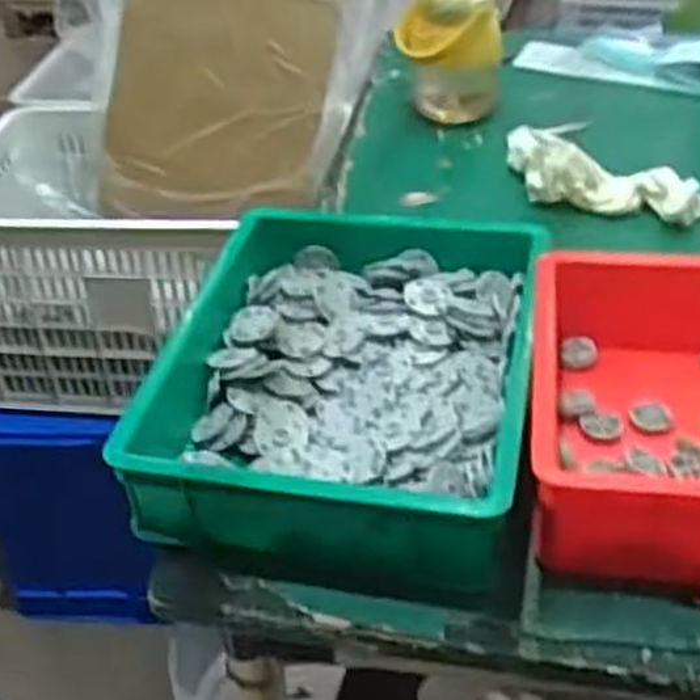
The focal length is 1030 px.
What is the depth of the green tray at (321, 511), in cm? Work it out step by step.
Endpoints: (109, 435), (526, 435)
Actual size ≈ 33.4 cm
Apparent size = 526 - 109 = 417 px
Depth = focal length * actual size / apparent size = 1030 * 33.4 / 417 = 82.5 cm
